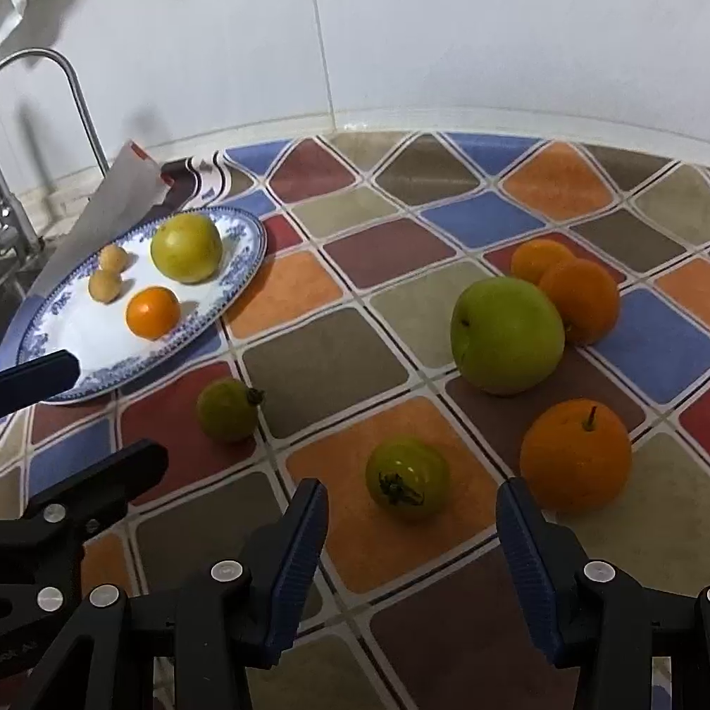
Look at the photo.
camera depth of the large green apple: 16cm
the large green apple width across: 5cm
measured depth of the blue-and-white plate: 26cm
